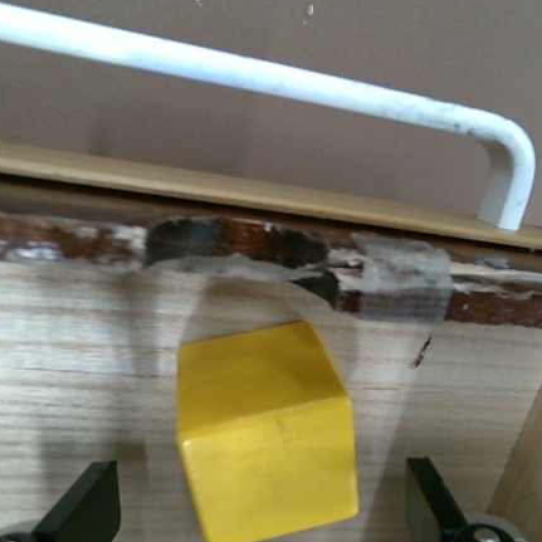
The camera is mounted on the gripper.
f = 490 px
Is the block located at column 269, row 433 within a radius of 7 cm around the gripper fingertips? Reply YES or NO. YES.
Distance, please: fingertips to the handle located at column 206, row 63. The handle located at column 206, row 63 sits 4.9 in from the gripper's fingertips.
